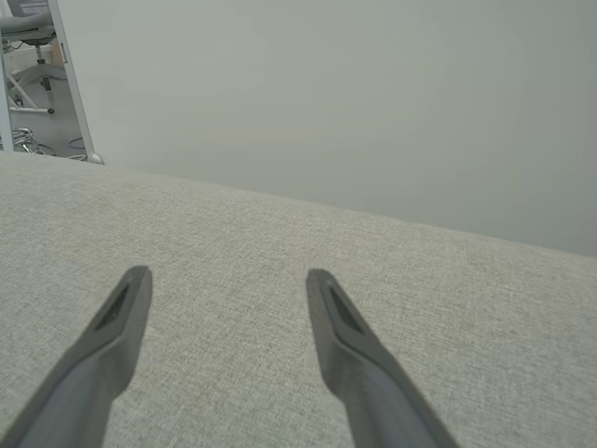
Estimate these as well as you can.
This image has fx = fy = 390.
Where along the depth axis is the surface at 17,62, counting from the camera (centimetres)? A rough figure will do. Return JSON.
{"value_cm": 225}

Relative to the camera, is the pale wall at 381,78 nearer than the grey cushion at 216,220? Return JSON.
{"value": false}

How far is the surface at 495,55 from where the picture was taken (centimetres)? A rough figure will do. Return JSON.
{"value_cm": 43}

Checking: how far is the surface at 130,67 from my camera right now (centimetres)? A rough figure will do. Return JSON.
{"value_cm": 61}

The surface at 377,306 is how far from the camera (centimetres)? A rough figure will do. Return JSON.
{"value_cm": 21}

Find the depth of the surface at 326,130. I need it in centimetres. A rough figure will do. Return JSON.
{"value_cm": 54}

